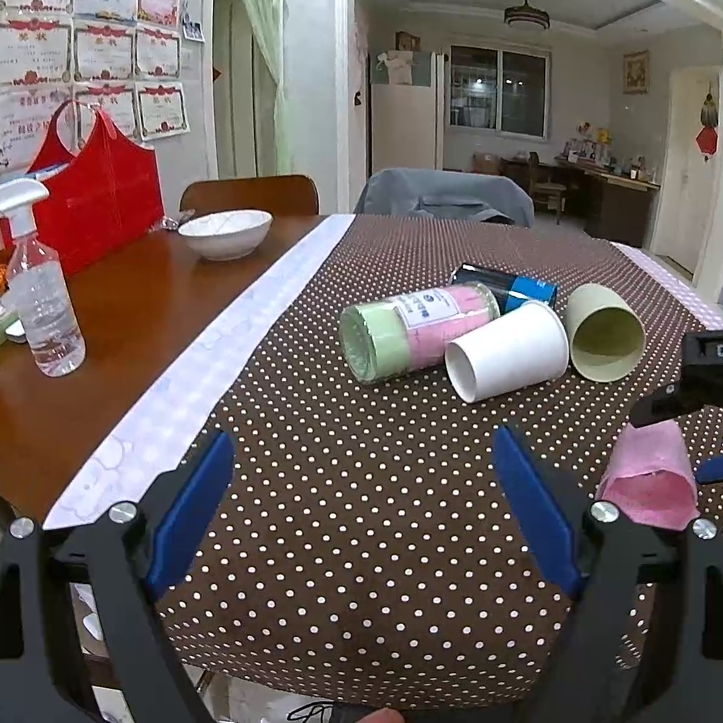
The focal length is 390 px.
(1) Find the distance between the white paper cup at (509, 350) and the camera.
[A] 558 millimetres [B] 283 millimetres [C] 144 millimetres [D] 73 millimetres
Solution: B
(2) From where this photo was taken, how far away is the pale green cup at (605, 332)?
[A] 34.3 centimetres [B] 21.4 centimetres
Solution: A
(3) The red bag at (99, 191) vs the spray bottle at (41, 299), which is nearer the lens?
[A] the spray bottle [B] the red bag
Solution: A
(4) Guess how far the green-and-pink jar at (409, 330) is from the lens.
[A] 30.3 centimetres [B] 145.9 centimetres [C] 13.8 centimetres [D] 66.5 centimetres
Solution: A
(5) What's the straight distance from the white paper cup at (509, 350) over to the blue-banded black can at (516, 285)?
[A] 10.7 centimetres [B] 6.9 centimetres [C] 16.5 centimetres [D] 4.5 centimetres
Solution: A
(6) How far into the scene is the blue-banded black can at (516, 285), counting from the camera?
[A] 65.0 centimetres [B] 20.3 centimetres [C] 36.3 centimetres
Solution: C
